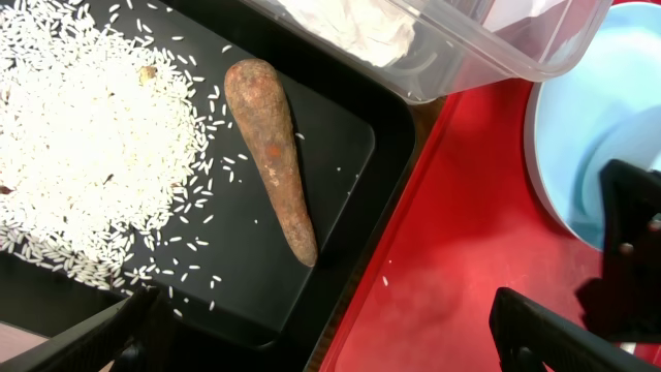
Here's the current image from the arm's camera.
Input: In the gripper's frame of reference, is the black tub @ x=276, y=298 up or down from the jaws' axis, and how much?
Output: down: 0.087 m
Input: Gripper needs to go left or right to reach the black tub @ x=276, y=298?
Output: left
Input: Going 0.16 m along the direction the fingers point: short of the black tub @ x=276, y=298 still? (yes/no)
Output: no
